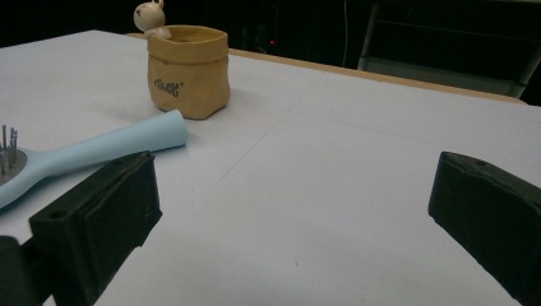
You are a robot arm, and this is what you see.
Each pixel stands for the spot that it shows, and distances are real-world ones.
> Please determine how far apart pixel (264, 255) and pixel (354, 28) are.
approx. 1586 millimetres
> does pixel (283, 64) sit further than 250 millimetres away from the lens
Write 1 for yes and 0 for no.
1
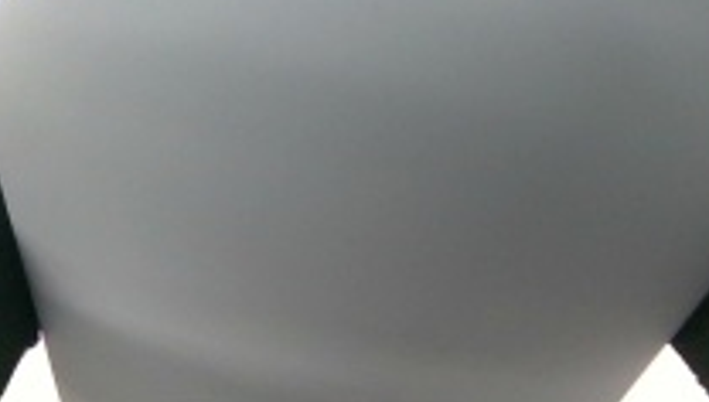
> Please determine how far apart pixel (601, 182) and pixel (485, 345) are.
approx. 20 millimetres
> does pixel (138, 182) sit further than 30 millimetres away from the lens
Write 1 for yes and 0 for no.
1
